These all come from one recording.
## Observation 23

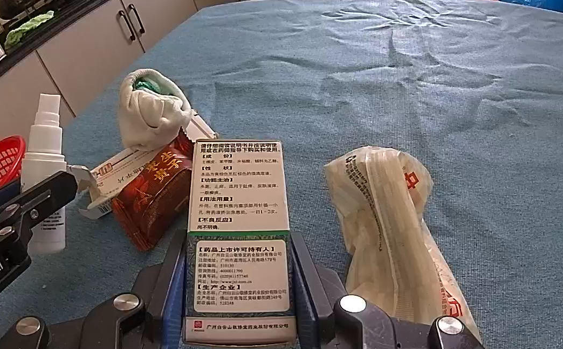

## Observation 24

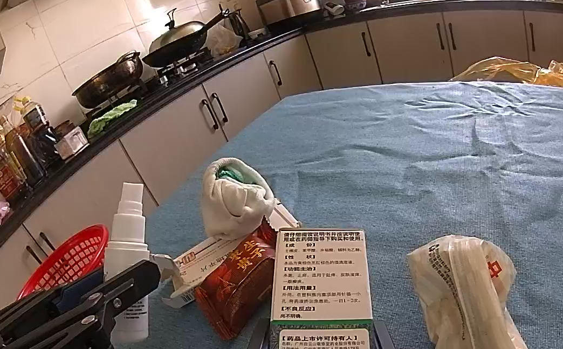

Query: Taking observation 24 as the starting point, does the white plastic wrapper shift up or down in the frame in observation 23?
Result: Up.
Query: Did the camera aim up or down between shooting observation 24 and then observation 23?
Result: Down.
